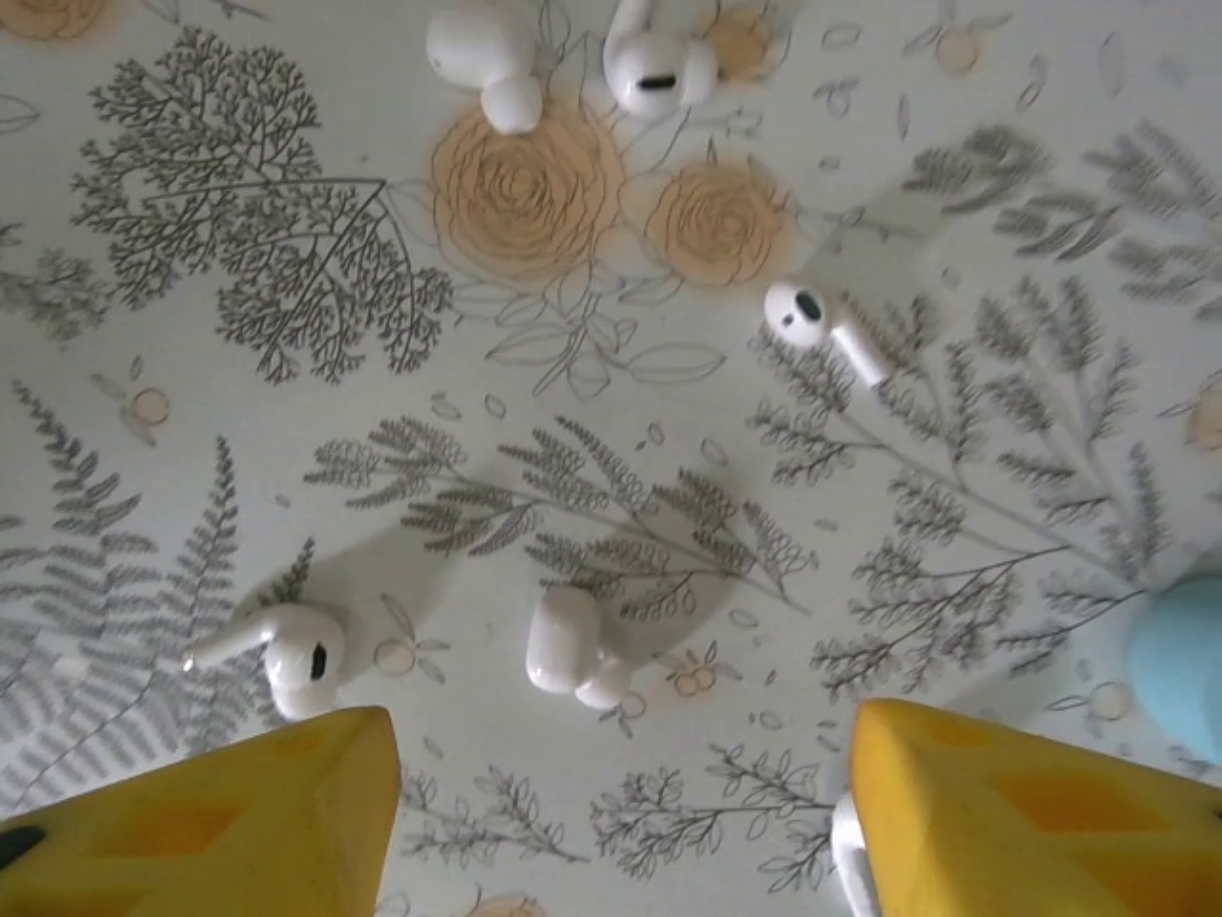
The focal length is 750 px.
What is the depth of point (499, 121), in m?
0.150
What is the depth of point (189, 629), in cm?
15.7
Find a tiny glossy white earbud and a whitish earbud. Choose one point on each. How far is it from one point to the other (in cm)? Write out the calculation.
Tiny glossy white earbud: at (478, 42), depth ≈ 14.7 cm
Whitish earbud: at (808, 316), depth ≈ 14.5 cm
Offset in the image plane ≈ 8.5 cm
Depth offset = 14.7 - 14.5 = 0.2 cm
Total distance = √(offset in the image plane² + depth offset²) = √(8.5² + 0.2²) = 8.5 cm
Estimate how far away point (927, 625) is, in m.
0.165
